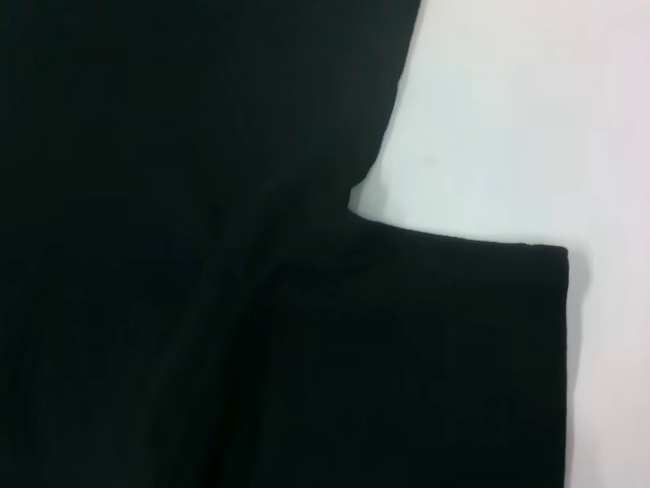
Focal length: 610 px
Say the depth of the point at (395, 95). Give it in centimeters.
24.5 cm

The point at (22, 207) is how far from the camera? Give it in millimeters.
257 mm

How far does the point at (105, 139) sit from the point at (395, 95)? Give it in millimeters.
122 mm

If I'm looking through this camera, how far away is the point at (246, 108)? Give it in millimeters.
253 mm

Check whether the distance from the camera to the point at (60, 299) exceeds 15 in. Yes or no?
No

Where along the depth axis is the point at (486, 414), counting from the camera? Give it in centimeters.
20.3 cm

